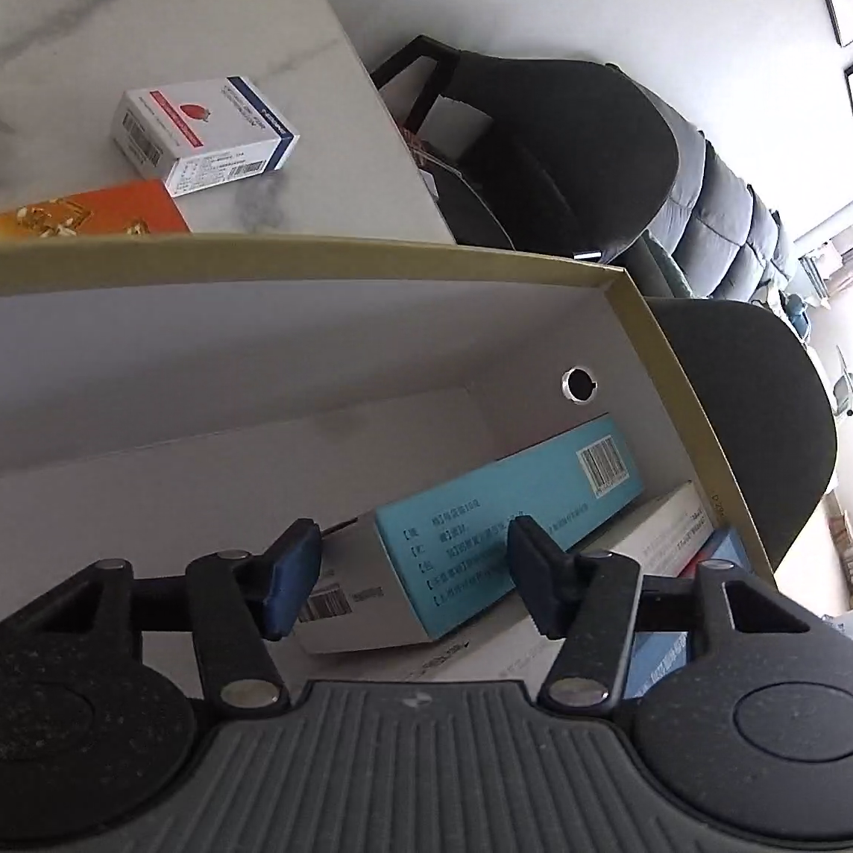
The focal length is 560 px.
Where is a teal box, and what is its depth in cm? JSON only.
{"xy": [485, 517], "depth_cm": 16.0}
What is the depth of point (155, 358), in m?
0.13
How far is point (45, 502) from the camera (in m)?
0.15
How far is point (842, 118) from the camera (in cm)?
158.5
